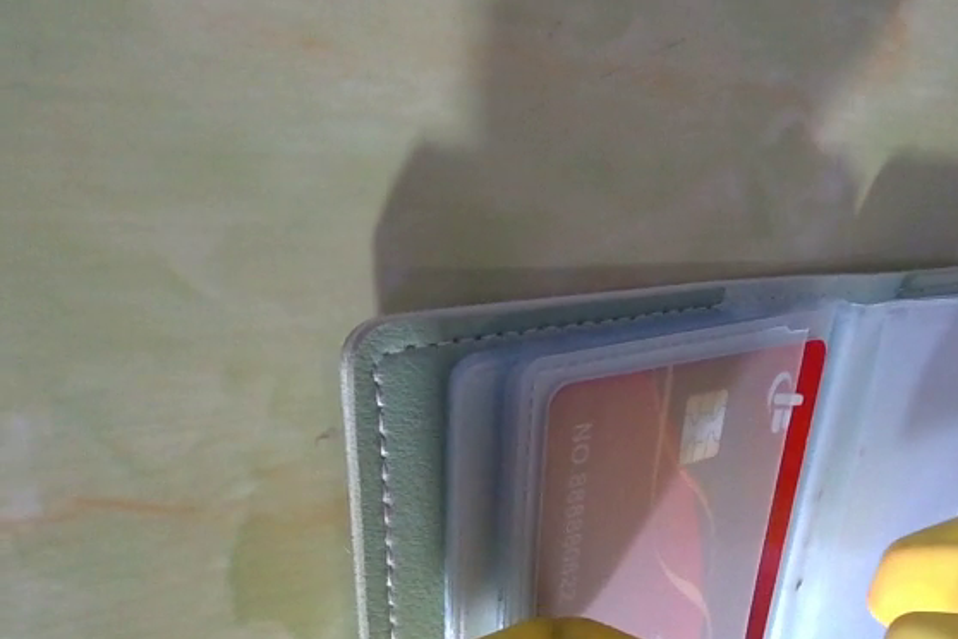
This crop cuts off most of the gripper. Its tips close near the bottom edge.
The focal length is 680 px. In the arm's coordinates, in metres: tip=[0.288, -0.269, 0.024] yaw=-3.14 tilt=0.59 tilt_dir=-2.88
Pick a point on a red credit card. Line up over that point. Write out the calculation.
Red credit card: pixel (661, 461)
Going straight down, the gripper lands at: (557, 612)
Gap right in the picture: about 0.017 m
Gap up in the picture: about 0.020 m
Picture right, in the arm's axes = (cos(yaw), sin(yaw)) = (cos(-3.14), sin(-3.14)) = (-1.000, -0.002)
Picture up, in the arm's axes = (-sin(yaw), cos(yaw)) = (0.002, -1.000)
Move = gap right * picture right + gap up * picture up = 0.017 * (-1.000, -0.002) + 0.020 * (0.002, -1.000) = (-0.017, -0.020) m
Goal = tip + move = (0.288, -0.269) + (-0.017, -0.020) = (0.271, -0.289) m
Distance to move = sqrt((-0.017)^2 + (-0.020)^2) = 0.026 m
Lined up before the move (within 0.02 m)? 0.026 >= 0.02, so no
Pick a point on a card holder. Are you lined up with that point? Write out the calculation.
Card holder: pixel (402, 358)
Going straight down, the gripper lands at: (557, 612)
Gap right in the picture: about -0.017 m
Gap up in the picture: about 0.039 m
Picture right, in the arm's axes = (cos(yaw), sin(yaw)) = (cos(-3.14), sin(-3.14)) = (-1.000, -0.002)
Picture up, in the arm's axes = (-sin(yaw), cos(yaw)) = (0.002, -1.000)
Move = gap right * picture right + gap up * picture up = -0.017 * (-1.000, -0.002) + 0.039 * (0.002, -1.000) = (0.017, -0.039) m
Goal = tip + move = (0.288, -0.269) + (0.017, -0.039) = (0.305, -0.308) m
Distance to move = sqrt(0.017^2 + (-0.039)^2) = 0.043 m
Lined up (within 0.02 m)? 0.043 >= 0.02, so no
